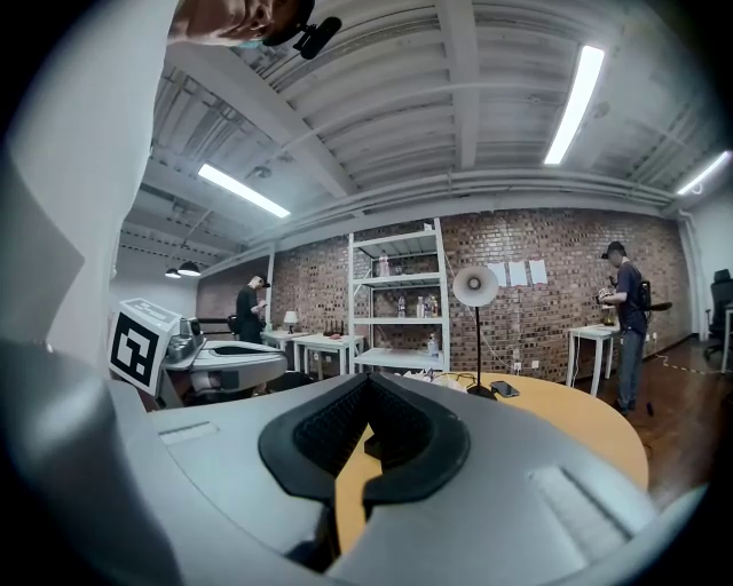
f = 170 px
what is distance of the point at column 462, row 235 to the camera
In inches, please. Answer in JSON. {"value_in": 80.1}
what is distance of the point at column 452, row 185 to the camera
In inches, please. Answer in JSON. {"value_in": 70.5}
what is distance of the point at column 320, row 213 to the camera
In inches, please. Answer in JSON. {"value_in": 98.9}
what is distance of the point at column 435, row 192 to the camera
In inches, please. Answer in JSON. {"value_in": 76.9}
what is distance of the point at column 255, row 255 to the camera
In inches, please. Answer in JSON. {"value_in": 145.3}
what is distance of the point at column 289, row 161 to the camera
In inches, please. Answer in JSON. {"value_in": 71.8}
